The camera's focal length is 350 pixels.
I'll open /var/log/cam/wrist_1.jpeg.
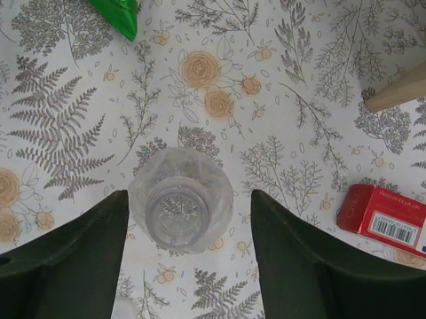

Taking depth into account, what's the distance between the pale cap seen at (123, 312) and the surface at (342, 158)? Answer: 272mm
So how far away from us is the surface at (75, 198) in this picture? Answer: 345mm
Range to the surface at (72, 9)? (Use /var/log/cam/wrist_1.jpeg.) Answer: 353mm
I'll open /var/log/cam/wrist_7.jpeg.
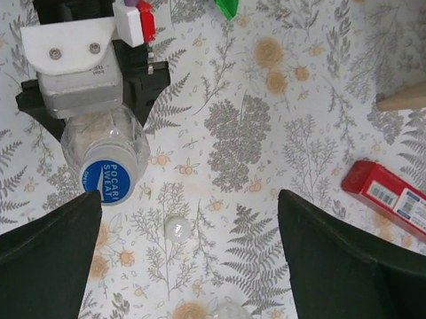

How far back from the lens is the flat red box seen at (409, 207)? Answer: 481mm
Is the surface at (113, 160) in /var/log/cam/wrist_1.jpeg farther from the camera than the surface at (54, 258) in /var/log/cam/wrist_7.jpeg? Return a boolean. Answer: true
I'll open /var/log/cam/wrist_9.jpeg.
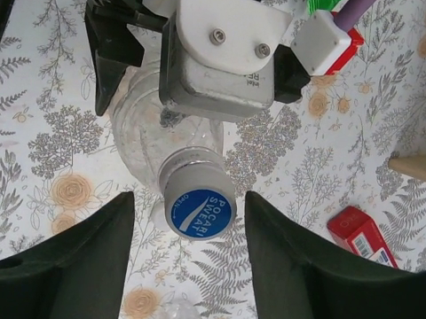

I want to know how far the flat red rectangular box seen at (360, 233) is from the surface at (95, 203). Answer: 341mm
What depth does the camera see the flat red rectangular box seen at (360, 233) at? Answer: 472mm
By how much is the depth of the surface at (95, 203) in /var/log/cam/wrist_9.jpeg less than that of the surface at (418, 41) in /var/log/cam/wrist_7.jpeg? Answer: 139mm
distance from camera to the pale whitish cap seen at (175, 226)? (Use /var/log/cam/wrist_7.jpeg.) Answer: 442mm
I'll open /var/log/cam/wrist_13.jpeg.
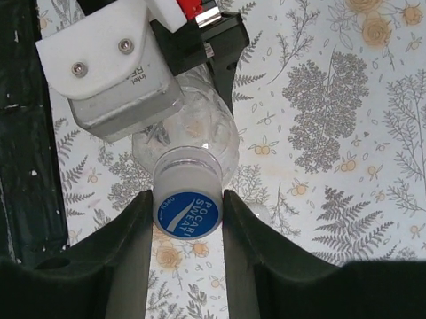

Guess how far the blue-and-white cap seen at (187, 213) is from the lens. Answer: 139mm
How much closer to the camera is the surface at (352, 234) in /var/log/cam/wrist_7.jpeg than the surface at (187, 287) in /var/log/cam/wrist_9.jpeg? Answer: 352mm
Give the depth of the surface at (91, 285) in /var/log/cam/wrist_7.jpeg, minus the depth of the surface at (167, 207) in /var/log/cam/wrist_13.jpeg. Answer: 293mm
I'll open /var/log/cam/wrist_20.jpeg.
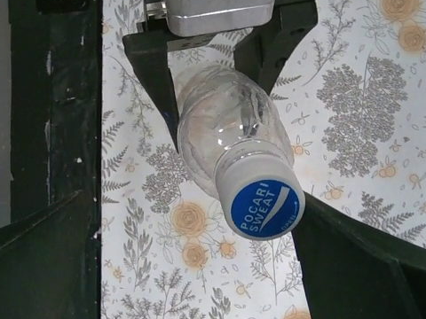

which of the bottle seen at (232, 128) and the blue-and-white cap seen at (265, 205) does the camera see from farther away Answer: the bottle
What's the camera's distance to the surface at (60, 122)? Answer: 424mm
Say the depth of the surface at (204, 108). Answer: 184mm
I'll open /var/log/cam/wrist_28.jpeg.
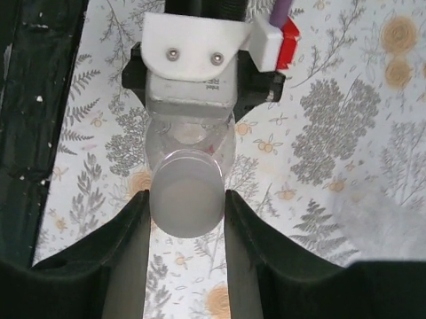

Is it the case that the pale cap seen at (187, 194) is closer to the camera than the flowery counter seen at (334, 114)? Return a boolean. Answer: true
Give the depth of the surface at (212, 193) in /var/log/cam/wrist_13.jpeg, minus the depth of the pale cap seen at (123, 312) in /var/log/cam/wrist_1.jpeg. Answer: -205mm
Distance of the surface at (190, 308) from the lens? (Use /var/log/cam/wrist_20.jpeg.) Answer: 403mm
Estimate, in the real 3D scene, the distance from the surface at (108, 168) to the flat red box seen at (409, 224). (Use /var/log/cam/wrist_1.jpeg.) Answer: 291mm
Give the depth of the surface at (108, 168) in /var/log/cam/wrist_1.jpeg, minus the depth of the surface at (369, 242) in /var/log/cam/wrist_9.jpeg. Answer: -133mm
